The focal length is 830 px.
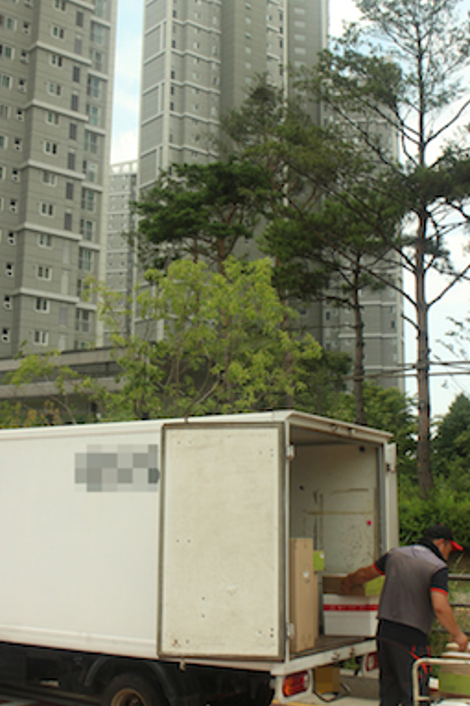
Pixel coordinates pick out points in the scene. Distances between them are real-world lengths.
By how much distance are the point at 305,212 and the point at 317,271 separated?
7.83 ft

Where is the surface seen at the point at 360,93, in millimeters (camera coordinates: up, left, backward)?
(8986, -4332, -28613)

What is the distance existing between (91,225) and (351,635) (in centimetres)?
7092

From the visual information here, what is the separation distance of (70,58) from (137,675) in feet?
242

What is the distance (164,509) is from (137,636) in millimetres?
1063

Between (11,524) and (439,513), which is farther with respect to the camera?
(439,513)

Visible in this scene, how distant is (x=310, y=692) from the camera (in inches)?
253

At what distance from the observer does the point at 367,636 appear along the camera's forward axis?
24.1 feet

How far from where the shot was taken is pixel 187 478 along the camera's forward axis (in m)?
6.31

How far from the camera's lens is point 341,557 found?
26.3 ft

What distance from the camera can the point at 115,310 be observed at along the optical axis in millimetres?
22408

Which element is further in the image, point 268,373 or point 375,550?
point 268,373

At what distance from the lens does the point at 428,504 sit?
23.1 meters

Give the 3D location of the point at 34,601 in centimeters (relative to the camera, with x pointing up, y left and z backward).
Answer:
(-215, 174, -724)

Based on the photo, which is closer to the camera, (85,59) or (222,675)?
(222,675)

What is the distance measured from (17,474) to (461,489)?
23.1m

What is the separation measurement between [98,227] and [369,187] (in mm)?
49663

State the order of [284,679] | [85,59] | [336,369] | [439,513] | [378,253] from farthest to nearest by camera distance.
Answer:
[85,59]
[336,369]
[378,253]
[439,513]
[284,679]

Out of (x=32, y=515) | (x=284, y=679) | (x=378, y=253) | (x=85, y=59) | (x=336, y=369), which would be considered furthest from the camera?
(x=85, y=59)

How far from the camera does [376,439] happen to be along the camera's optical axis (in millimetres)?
7847

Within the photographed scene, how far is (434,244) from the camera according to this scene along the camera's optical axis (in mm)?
28368

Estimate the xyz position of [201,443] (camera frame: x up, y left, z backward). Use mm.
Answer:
(-681, 251, -6316)

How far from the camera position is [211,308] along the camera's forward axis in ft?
70.3
